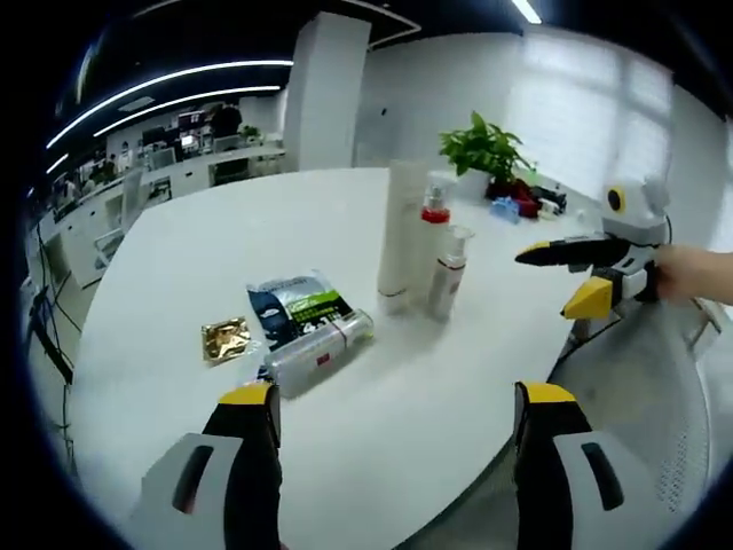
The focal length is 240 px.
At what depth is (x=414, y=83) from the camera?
2.232 metres

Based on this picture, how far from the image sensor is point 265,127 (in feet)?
15.158

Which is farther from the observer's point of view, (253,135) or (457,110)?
(253,135)

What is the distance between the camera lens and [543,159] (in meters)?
1.660

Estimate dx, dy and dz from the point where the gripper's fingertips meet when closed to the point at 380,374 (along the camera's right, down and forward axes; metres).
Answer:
(-0.007, 0.044, 0.114)

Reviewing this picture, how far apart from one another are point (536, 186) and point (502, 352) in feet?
4.570

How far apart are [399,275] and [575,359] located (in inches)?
10.63

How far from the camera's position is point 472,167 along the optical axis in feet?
2.875

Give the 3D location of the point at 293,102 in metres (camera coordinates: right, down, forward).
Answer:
(-1.114, -2.071, 2.064)

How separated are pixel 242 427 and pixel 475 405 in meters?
0.219

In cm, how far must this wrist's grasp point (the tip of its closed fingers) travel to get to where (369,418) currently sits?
10.4

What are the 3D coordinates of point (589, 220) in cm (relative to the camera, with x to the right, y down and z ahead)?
(142.3, -44.1, 126.0)

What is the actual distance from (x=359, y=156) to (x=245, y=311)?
359.5 centimetres

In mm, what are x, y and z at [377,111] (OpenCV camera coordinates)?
(-179, -2359, 2757)

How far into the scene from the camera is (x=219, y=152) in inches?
84.89

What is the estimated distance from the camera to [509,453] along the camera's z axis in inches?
6.98

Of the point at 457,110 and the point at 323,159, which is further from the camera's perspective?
the point at 323,159

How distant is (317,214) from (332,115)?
8.129 ft

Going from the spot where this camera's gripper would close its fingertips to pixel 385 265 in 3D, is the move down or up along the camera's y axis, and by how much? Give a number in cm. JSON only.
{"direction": "up", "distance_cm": 7.0}

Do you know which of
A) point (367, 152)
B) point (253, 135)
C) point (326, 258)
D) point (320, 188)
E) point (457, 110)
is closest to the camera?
point (326, 258)

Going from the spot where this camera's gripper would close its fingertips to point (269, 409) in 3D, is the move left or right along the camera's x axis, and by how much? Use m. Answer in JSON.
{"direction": "left", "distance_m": 0.047}

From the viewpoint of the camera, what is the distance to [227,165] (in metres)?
2.398

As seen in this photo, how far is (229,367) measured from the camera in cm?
20.7

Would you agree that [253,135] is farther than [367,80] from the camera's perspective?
Yes

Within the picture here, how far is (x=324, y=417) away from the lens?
18.9cm

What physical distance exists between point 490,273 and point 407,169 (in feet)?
0.990

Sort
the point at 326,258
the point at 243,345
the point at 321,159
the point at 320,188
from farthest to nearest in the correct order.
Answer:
the point at 321,159, the point at 320,188, the point at 326,258, the point at 243,345
